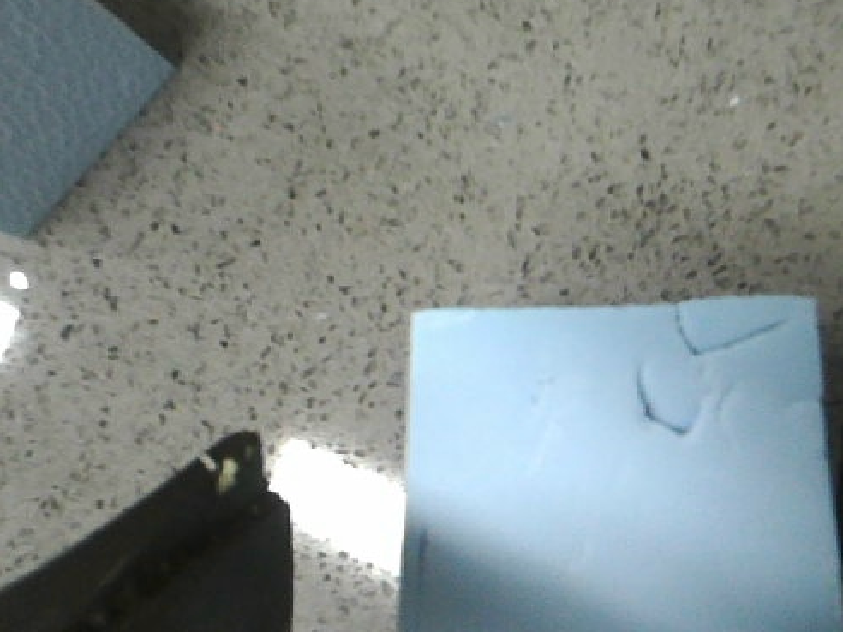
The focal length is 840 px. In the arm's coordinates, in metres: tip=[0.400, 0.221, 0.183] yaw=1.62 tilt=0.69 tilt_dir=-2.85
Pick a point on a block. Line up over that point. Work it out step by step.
Block: at (617, 490)
Where the gripper would land: (561, 487)
Offset right in the image: about 0.008 m
Offset up in the image: about 0.000 m
Image right, in the arm's axes = (cos(yaw), sin(yaw)) = (cos(1.62), sin(1.62)) = (-0.049, 0.999)
Image up, in the arm's axes = (-sin(yaw), cos(yaw)) = (-0.999, -0.049)
Move = offset right * image right + offset up * image up = 0.008 * (-0.049, 0.999) + 0.000 * (-0.999, -0.049) = (0.000, 0.008) m
Goal = tip + move = (0.400, 0.221) + (0.000, 0.008) = (0.400, 0.229) m
Distance to move = sqrt(0.000^2 + 0.008^2) = 0.008 m
Lined up already (within 0.02 m)? 0.008 < 0.02, so yes
